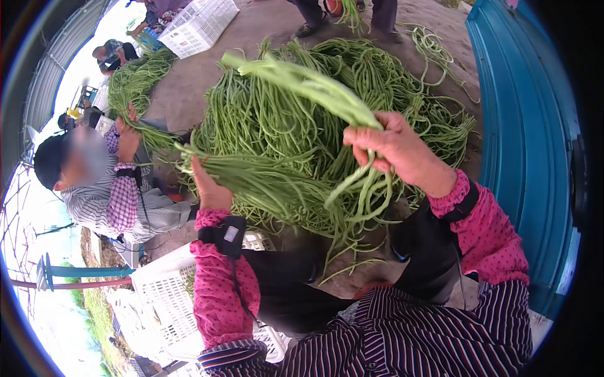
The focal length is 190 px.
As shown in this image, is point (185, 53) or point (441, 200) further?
point (185, 53)

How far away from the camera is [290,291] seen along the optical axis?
37.8 cm

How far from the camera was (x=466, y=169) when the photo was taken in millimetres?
546

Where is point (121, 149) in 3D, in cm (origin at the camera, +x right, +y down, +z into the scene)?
(-53.6, -10.8, 42.9)

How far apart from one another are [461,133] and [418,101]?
24.5 cm

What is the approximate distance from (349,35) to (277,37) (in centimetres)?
42.3

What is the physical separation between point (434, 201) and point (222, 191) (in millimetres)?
350

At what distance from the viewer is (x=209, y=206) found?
319mm

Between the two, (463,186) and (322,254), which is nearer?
(463,186)

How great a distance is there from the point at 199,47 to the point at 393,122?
1.51m

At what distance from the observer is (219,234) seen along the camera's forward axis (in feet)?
0.93

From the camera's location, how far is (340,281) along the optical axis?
64.0cm

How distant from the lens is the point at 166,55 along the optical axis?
4.059 ft

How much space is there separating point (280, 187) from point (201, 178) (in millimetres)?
159

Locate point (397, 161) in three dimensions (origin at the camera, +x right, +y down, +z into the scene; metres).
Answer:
(0.120, -0.025, 0.193)

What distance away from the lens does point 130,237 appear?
0.61 meters

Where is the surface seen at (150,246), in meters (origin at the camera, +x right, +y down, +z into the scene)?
(-0.905, 0.402, 0.957)

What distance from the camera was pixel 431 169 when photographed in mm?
178

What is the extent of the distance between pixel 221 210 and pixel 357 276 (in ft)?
1.84

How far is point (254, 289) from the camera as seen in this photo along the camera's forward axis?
0.955 ft

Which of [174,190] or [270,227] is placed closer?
[270,227]

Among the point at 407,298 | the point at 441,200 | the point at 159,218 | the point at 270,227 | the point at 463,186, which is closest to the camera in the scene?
the point at 463,186

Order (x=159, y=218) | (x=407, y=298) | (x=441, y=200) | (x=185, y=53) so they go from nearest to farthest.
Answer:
(x=441, y=200), (x=407, y=298), (x=159, y=218), (x=185, y=53)
